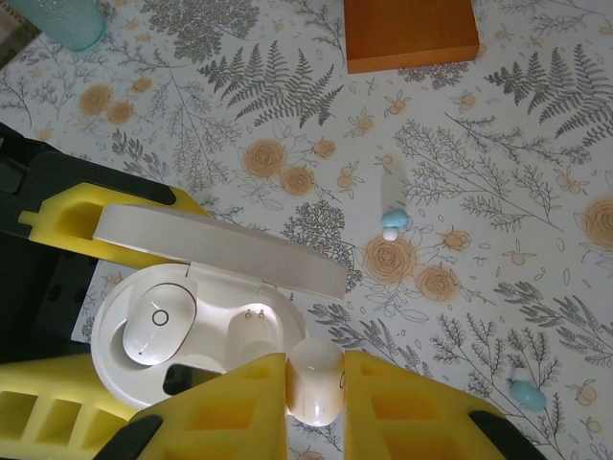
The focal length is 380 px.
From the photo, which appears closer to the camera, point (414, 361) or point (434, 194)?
point (414, 361)

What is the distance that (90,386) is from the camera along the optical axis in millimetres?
98

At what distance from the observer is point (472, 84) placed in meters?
0.34

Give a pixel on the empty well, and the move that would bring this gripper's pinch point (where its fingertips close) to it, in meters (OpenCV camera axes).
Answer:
(254,333), offset (-0.017, -0.006, 0.011)

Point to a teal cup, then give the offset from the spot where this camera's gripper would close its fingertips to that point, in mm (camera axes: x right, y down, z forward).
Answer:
(57, 17), offset (-266, -258, 296)

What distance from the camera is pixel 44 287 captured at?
0.446ft

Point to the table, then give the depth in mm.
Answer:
(536, 192), 301 mm

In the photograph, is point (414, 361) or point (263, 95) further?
point (263, 95)

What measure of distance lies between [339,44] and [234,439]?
395mm

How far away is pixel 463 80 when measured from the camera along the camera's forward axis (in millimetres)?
345

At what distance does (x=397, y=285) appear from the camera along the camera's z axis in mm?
296

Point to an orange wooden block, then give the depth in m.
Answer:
(412, 33), 0.351 m

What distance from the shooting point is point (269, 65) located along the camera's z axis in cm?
38.7

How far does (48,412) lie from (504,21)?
0.45m

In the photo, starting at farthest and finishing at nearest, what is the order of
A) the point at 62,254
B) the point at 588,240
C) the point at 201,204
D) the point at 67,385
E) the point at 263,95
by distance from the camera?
the point at 263,95 → the point at 201,204 → the point at 588,240 → the point at 62,254 → the point at 67,385

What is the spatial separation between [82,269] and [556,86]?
1.267 feet

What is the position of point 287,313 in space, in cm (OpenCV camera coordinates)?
(-0.6, 2.4, 10.7)

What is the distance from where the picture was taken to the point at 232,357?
0.334ft

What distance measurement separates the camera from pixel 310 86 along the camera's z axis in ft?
1.21

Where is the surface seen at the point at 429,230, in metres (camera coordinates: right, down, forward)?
(0.098, 0.001, 0.306)

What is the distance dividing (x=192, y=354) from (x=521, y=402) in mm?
249
